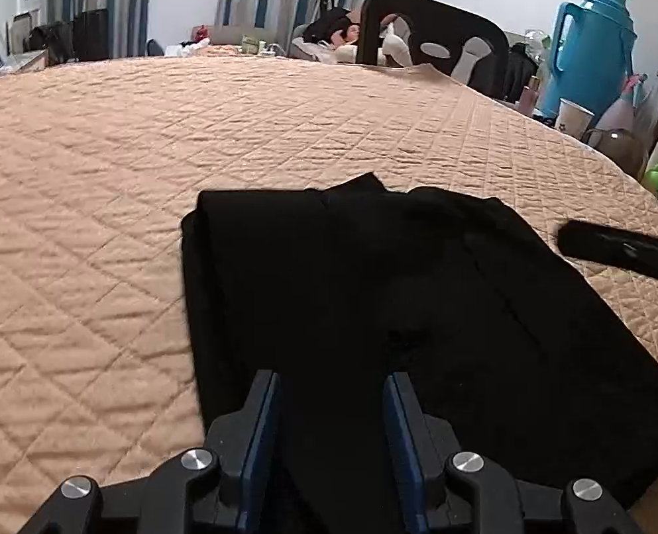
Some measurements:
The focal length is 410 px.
### Verify: point (140, 45) has smaller depth from the camera than point (344, 502). Format: JSON
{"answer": false}

### Quick one: point (485, 104) nearer the lens than point (374, 528)? Format: JSON
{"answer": false}

### How far is point (578, 228) from where the picture was taken (inches)? Format: JSON
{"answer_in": 6.3}

### closer to camera: point (207, 355) or point (88, 208)? Format: JSON
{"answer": "point (207, 355)"}

### What's the as-the-crow-flies distance from point (344, 502) to point (140, 45) (inches)? Format: JSON
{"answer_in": 172.1}

### Find the distance between point (578, 228) and point (374, 528). Report lengths in inches. Format: JSON
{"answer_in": 5.9}

### Between point (485, 104) and point (88, 208), how far is it (inches)? Format: JSON
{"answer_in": 25.0}

